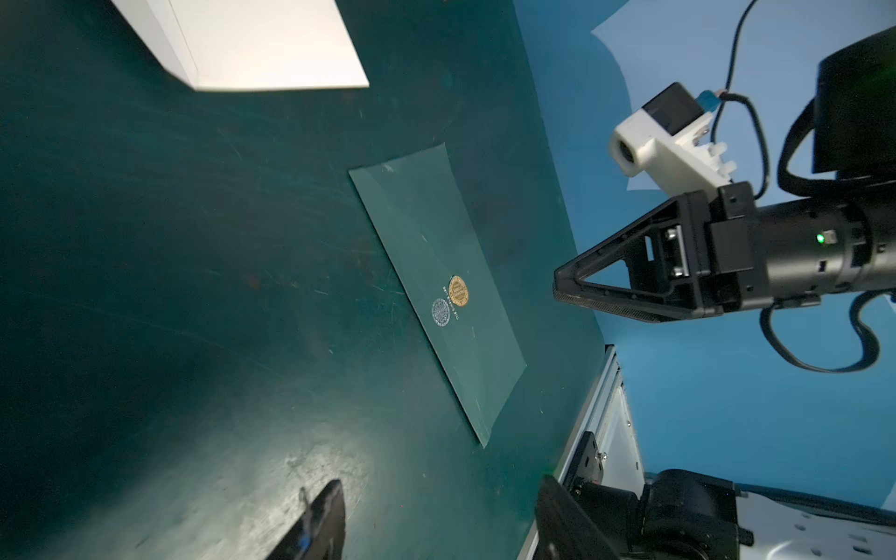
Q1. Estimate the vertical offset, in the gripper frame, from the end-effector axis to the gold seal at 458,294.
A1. Down: 23 millimetres

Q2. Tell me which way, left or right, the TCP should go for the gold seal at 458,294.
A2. Right

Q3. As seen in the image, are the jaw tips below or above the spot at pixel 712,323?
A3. Below

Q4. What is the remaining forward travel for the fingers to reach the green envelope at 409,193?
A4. 181 millimetres

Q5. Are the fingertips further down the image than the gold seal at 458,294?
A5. Yes

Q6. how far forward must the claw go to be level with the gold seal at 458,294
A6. 175 millimetres

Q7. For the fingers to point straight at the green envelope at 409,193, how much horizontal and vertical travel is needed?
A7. Left: 25 millimetres and up: 52 millimetres

